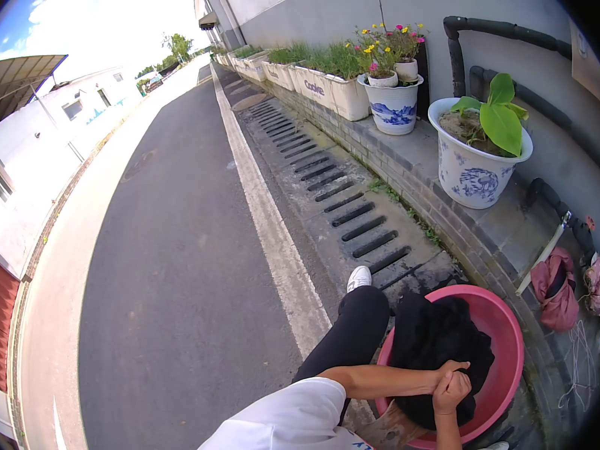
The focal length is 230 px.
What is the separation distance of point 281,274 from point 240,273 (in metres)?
0.206

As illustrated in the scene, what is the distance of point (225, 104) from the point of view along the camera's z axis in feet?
9.227

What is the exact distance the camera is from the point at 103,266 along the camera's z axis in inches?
54.87

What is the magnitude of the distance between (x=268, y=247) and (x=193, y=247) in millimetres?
484

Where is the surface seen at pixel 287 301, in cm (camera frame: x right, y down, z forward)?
(-5.0, 31.4, 90.7)

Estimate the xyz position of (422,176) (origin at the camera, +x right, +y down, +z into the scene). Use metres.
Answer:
(0.492, -0.195, 0.817)

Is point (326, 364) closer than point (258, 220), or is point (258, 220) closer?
point (326, 364)

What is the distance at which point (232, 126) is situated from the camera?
2181 mm

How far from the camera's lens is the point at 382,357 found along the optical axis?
57.0 cm

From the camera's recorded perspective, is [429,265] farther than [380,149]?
No

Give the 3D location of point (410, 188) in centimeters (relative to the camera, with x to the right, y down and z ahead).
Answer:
(49.6, -16.4, 94.1)

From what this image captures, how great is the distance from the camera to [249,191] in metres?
1.414

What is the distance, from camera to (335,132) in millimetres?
1420

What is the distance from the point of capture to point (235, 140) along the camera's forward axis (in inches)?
75.63

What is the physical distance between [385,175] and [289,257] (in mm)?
635

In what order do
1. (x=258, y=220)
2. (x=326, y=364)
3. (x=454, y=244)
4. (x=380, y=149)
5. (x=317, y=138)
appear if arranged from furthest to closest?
(x=317, y=138) → (x=258, y=220) → (x=380, y=149) → (x=454, y=244) → (x=326, y=364)

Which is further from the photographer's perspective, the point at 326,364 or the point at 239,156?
the point at 239,156

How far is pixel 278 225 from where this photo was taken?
118.1cm

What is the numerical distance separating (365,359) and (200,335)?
0.782 m

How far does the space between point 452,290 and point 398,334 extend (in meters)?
0.237

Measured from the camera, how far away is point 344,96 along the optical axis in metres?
1.045

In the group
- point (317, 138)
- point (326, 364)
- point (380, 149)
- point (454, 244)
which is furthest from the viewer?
point (317, 138)

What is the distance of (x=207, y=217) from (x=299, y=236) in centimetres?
65.2
